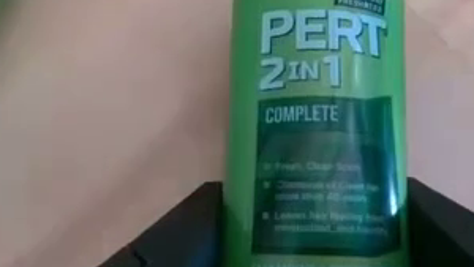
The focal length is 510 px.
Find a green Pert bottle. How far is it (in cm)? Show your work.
Position in the image: (319, 127)
Edge pixels: (229, 130), (405, 130)
Size in the image = 405 - 229 = 176 px
True size: about 3.3 cm
Distance = focal length * true size / size in the image = 510 * 3.3 / 176 = 9.6 cm
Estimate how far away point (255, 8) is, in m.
0.100
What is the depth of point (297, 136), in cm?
8.9
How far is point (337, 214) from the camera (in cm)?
8.5
